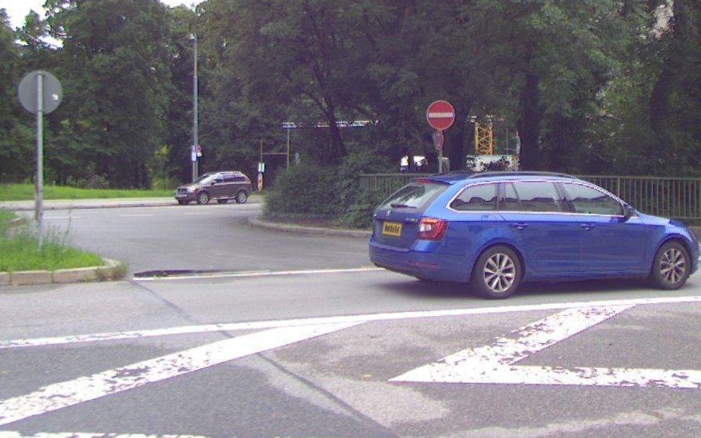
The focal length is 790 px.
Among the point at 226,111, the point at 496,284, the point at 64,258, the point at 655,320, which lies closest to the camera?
the point at 655,320

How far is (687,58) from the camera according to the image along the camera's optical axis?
82.3 feet

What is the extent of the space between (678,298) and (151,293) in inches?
239

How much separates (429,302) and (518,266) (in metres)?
1.43

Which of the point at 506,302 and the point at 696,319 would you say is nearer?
the point at 696,319

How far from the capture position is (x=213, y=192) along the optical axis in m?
43.8

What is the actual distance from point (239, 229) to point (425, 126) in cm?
563

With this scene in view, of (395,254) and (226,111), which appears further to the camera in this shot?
(226,111)

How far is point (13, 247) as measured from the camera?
35.0 ft

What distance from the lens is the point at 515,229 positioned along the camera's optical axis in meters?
9.37

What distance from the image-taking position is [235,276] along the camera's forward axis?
10401 mm

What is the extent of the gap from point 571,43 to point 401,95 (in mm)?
5797

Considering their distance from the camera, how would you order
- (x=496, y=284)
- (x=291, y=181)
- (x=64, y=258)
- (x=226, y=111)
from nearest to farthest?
(x=496, y=284) < (x=64, y=258) < (x=291, y=181) < (x=226, y=111)

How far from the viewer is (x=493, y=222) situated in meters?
9.27

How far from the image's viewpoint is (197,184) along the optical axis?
43.4 m

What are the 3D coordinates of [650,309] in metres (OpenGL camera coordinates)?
(3.16, -0.92, -8.47)

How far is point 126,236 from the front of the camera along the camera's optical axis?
15412 mm

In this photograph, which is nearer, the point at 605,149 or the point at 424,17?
the point at 424,17

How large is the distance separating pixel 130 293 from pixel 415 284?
3.41m

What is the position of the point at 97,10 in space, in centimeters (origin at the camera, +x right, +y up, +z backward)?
(-2110, 1669, -6400)

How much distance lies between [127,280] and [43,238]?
7.43 feet

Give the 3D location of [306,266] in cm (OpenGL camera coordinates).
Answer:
(-66, -66, -1156)

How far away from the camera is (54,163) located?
67.4 m
